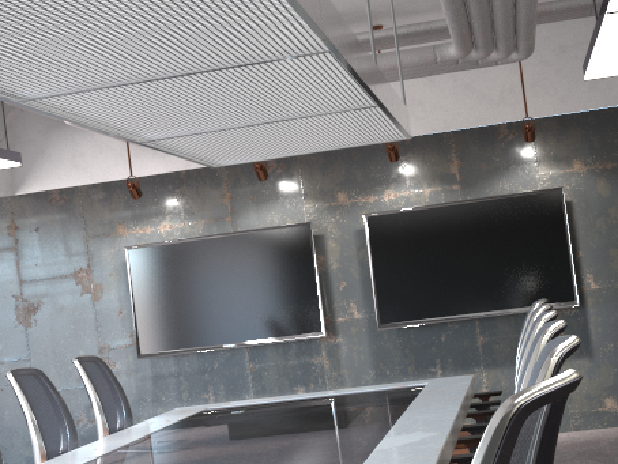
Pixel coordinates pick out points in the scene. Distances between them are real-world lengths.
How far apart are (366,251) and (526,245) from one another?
130cm

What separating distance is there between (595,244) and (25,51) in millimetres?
6419

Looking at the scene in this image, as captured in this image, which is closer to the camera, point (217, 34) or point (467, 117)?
point (217, 34)

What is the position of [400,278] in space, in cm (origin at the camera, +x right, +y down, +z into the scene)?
(75, 38, 978)

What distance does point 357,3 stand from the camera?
28.0 ft

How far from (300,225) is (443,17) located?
204 cm

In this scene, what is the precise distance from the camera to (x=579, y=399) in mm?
9630

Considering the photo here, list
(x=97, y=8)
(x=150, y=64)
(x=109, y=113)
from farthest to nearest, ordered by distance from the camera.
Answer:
1. (x=109, y=113)
2. (x=150, y=64)
3. (x=97, y=8)

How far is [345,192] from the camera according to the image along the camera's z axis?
10.0m

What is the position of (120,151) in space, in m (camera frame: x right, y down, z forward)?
(-1.61, -0.69, 10.35)

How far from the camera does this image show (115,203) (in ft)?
34.0

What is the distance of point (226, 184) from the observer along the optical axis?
10.2 metres

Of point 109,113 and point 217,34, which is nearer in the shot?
point 217,34

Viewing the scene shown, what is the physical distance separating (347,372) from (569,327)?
184cm

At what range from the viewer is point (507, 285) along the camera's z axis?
9.63 metres

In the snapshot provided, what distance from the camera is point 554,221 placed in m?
9.58

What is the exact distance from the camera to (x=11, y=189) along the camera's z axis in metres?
10.5

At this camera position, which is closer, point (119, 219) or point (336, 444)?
point (336, 444)

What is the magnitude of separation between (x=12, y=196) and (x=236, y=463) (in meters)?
6.40

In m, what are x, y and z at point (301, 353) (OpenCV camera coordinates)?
(-0.06, 1.01, 10.04)

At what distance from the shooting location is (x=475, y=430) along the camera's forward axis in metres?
5.72

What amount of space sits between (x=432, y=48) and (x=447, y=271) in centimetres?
224

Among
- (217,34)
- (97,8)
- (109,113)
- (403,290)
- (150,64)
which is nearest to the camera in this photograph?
(97,8)
